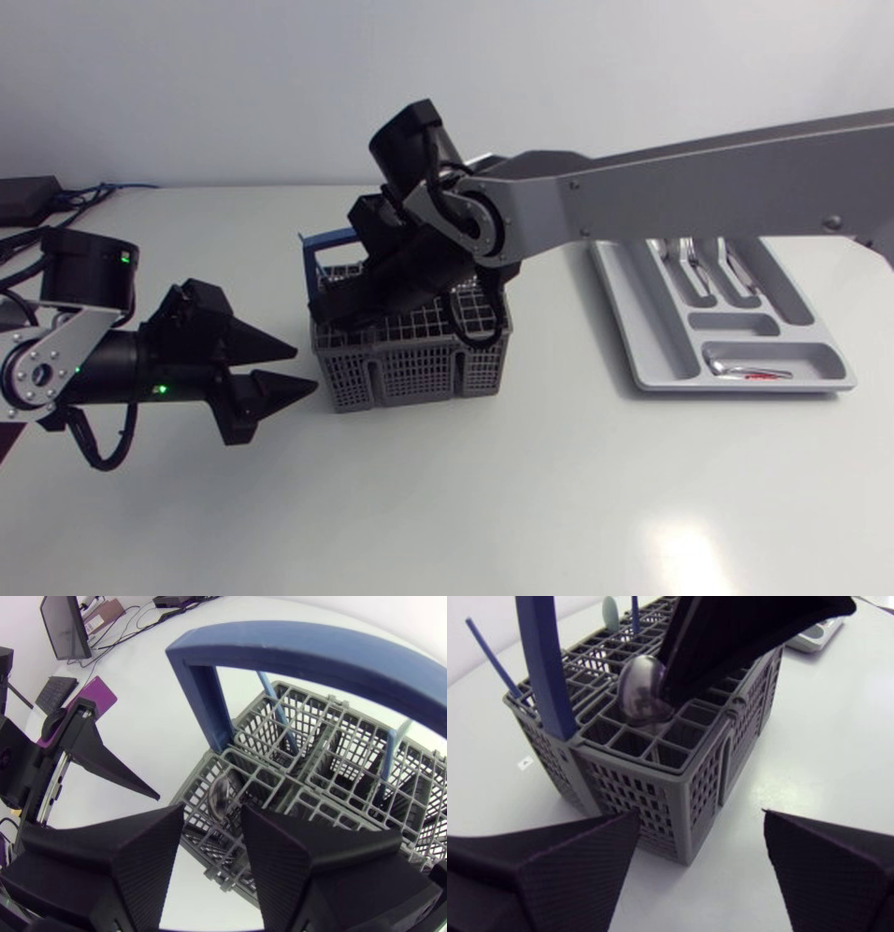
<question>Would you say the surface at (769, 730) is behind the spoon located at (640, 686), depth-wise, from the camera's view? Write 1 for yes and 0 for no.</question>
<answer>1</answer>
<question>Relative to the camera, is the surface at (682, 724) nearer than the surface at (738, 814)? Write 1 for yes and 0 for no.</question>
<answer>1</answer>
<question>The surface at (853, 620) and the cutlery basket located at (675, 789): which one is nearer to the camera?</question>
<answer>cutlery basket located at (675, 789)</answer>
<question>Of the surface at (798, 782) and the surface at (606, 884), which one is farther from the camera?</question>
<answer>surface at (798, 782)</answer>
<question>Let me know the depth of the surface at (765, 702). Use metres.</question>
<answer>0.255</answer>
